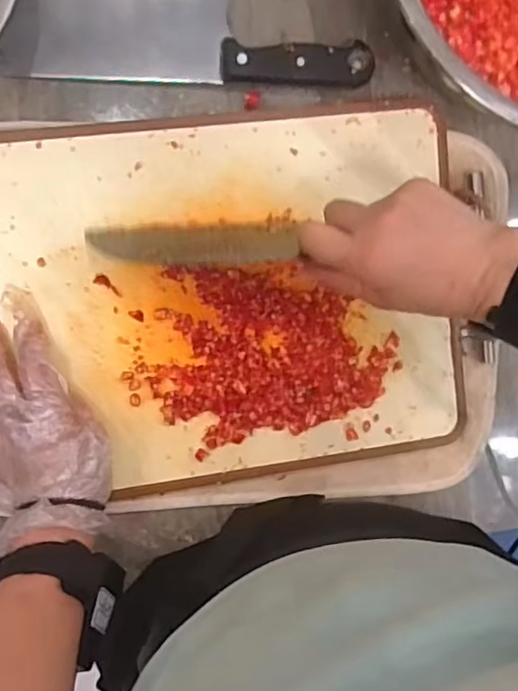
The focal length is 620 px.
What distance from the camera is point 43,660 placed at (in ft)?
0.955

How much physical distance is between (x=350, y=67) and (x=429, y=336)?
0.205 meters

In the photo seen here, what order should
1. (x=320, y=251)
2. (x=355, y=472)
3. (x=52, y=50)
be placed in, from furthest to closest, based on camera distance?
(x=355, y=472) > (x=52, y=50) > (x=320, y=251)

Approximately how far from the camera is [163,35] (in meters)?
0.453

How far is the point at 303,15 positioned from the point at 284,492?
35.9 cm

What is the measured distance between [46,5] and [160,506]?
370 mm

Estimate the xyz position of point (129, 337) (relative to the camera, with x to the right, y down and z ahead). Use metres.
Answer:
(-0.093, -0.005, 0.442)

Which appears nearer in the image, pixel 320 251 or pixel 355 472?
pixel 320 251

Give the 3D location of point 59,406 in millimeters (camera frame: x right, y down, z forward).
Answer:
(-129, 40, 391)

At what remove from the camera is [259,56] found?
45.8 cm

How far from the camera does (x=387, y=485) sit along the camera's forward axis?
49.7 cm

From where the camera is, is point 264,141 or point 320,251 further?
point 264,141

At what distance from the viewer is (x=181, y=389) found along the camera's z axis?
0.445m

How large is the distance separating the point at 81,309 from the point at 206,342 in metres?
0.092

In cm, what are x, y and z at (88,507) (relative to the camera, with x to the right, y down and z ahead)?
(-11.6, 11.0, 40.8)

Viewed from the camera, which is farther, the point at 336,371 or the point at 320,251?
the point at 336,371

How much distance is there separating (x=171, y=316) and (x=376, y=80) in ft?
0.788

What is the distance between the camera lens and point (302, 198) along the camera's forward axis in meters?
0.462

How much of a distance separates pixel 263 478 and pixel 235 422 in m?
0.059

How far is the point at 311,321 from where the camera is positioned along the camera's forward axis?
463 millimetres

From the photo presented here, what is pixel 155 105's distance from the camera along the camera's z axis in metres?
0.459

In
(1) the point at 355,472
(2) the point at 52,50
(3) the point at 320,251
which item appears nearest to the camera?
(3) the point at 320,251

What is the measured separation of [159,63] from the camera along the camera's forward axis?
0.455m
